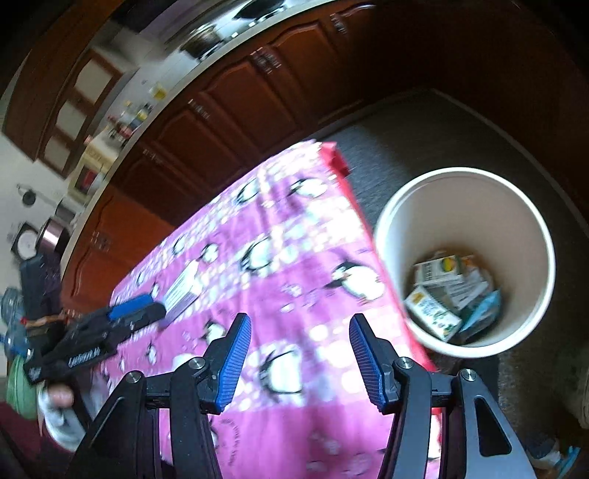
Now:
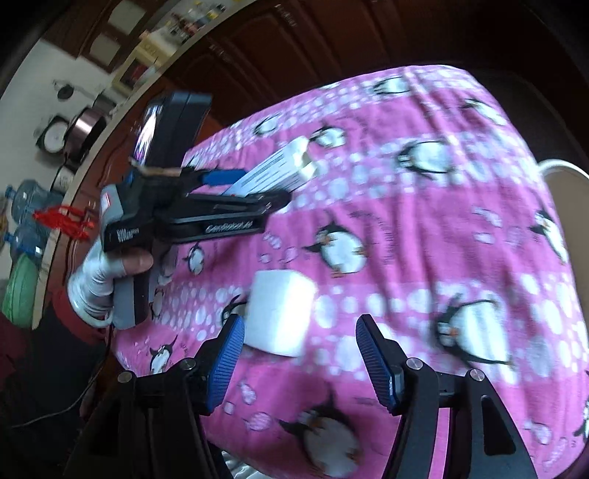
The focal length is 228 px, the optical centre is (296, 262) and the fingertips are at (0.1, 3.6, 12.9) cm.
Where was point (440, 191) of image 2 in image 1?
[262, 282]
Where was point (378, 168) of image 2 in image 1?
[231, 274]
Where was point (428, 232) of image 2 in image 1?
[255, 314]
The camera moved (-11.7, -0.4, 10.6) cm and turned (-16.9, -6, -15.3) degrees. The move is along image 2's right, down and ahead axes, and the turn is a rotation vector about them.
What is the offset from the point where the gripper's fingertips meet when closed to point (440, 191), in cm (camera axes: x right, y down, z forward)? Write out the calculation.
Same point in image 1: (262, 282)
Lens distortion: too large to triangulate
Depth ≈ 14.4 cm
Right of the camera ≈ 11.1 cm
Down from the camera ≈ -5.4 cm
Offset = (right, down, depth) - fingertips = (11.1, -5.4, 14.4) - (0.1, 3.6, 12.9) = (11.0, -9.0, 1.5) cm
Would closing now pinch that exact spot? no
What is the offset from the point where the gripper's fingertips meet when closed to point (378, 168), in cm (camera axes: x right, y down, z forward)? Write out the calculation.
Same point in image 1: (231, 274)
Lens distortion: too large to triangulate
Depth ≈ 18.1 cm
Right of the camera ≈ 7.3 cm
Down from the camera ≈ -8.3 cm
Offset = (right, down, depth) - fingertips = (7.3, -8.3, 18.1) - (0.1, 3.6, 12.9) = (7.2, -11.9, 5.2) cm
Would closing now pinch that exact spot? no
